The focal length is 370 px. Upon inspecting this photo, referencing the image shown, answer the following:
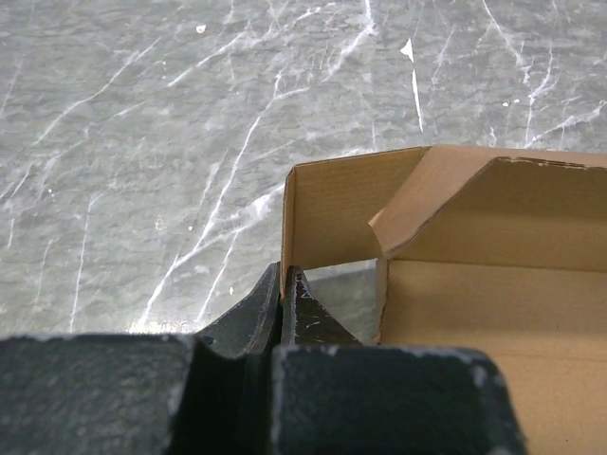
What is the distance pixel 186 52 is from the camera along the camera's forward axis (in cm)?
30.3

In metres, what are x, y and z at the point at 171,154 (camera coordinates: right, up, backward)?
(-0.092, 0.053, -0.260)

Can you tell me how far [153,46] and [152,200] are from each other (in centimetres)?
14.8

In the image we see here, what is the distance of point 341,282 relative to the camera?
222 mm

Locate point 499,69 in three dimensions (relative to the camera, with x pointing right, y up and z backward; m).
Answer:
(0.161, 0.131, -0.301)

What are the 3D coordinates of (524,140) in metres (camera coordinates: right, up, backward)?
(0.163, 0.065, -0.270)

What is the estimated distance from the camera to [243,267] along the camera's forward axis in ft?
0.740

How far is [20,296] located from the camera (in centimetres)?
21.6

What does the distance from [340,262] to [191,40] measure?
0.768ft

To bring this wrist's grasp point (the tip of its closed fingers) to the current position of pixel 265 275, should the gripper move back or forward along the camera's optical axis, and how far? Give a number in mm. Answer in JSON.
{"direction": "back", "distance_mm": 19}

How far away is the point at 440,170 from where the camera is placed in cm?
12.9

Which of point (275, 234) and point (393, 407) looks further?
point (275, 234)

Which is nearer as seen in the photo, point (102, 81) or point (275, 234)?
point (275, 234)

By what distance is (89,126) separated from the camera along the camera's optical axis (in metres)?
0.269

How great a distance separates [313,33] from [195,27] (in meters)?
0.101

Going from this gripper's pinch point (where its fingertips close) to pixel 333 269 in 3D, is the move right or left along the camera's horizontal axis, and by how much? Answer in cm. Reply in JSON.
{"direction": "right", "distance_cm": 2.5}

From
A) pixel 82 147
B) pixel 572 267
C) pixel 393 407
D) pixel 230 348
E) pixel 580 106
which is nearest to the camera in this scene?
pixel 393 407

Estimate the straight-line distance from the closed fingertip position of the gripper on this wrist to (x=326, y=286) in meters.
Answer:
0.077

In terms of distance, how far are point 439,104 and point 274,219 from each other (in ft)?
0.519

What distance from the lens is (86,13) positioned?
32.1cm

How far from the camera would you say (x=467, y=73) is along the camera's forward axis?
0.298 m

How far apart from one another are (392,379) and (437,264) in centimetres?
20.6

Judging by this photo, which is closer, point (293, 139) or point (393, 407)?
point (393, 407)

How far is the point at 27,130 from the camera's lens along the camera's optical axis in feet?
0.877

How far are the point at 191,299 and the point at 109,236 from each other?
0.069 metres

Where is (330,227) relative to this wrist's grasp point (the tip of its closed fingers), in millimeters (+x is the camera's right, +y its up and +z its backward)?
(19, 19, -21)

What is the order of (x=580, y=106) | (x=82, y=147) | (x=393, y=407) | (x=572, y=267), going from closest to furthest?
1. (x=393, y=407)
2. (x=572, y=267)
3. (x=82, y=147)
4. (x=580, y=106)
